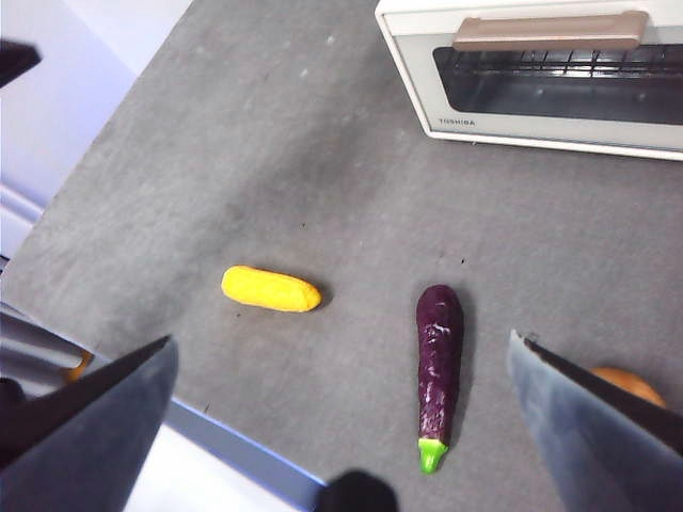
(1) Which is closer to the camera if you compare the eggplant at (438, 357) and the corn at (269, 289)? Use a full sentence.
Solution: Between the eggplant at (438, 357) and the corn at (269, 289), the lens is nearest to the eggplant.
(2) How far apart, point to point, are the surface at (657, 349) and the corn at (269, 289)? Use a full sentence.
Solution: Taking depth into account, the surface at (657, 349) and the corn at (269, 289) are 14.7 inches apart.
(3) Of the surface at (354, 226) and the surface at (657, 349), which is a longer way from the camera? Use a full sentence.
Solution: As for the surface at (354, 226) and the surface at (657, 349), the farther away is the surface at (354, 226).
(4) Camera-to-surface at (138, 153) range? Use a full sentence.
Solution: From the viewpoint of this photo, the surface at (138, 153) is 32.9 inches away.
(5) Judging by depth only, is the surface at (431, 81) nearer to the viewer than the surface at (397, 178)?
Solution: Yes
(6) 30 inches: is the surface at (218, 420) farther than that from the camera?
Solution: No
